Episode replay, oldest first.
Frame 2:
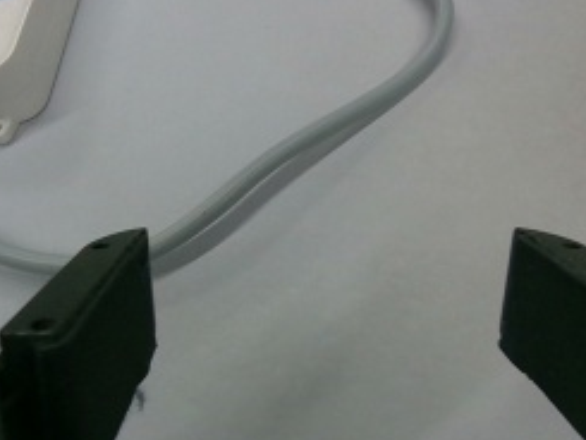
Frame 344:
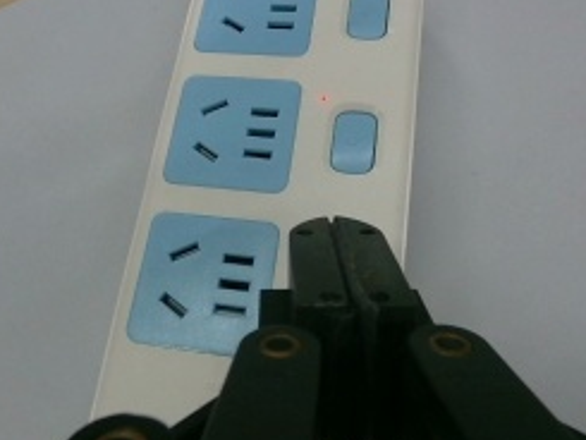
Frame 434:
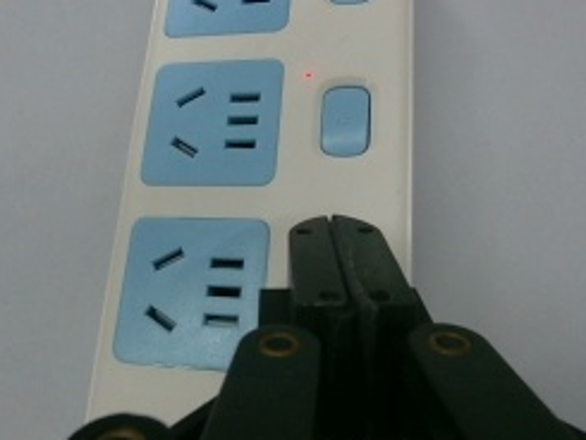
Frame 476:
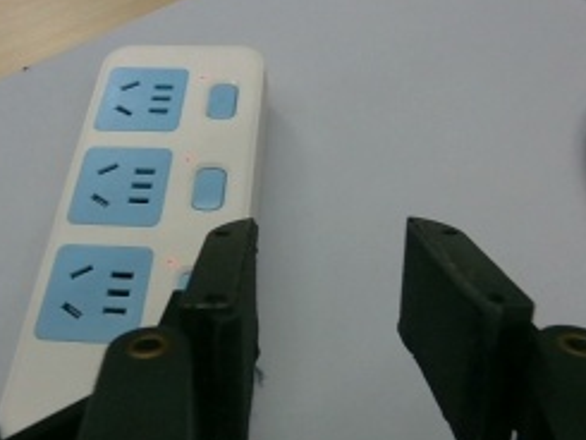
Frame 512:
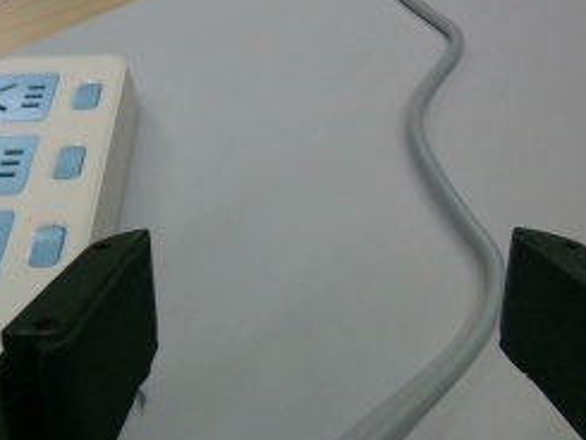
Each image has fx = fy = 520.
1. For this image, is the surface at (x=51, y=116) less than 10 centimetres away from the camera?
no
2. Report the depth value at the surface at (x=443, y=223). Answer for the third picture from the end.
About 14.2 centimetres.
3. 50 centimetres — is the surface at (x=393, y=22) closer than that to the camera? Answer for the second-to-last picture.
yes
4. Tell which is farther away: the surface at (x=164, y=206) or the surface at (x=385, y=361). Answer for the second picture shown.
The surface at (x=164, y=206).
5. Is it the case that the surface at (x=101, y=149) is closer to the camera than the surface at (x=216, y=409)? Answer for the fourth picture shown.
no
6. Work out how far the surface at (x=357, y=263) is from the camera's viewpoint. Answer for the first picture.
Maybe 16.9 centimetres.
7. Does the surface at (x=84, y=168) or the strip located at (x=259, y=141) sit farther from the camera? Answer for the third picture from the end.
The surface at (x=84, y=168), by depth.
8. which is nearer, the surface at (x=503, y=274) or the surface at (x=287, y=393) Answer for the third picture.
The surface at (x=287, y=393) is closer.
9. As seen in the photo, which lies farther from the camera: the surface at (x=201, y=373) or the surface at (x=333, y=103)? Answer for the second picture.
The surface at (x=333, y=103) is deeper.
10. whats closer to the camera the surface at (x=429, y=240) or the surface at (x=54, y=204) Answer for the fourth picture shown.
Should be the surface at (x=429, y=240).
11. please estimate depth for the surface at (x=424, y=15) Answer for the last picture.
33.9 centimetres or so.
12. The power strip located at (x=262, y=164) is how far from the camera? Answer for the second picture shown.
Its depth is about 13.8 centimetres.
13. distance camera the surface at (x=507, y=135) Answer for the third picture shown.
Estimated at 14.6 centimetres.
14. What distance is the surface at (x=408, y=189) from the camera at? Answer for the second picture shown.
13.3 centimetres.
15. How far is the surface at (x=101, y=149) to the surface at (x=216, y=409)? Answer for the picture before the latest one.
About 14.8 centimetres.
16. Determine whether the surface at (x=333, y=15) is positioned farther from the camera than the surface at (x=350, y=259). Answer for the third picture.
yes
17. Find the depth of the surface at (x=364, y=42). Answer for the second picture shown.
I'd estimate 14.8 centimetres.
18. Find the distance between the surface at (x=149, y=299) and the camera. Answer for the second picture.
Looks like 12.8 centimetres.
